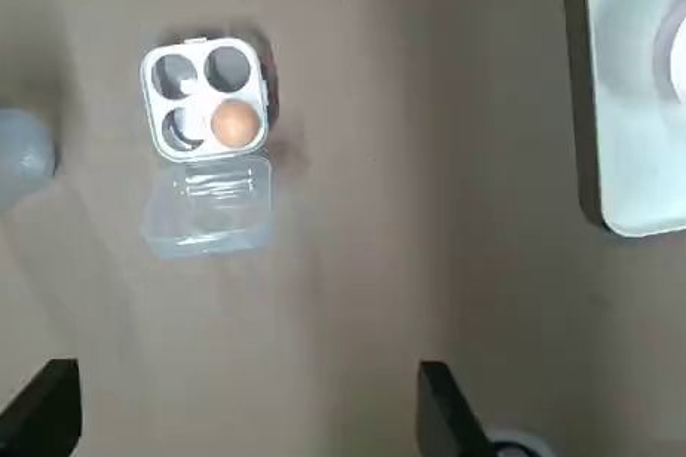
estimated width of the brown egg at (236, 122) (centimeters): 4
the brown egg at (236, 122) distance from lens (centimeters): 48
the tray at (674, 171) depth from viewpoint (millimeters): 532
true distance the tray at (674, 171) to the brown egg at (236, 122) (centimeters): 41
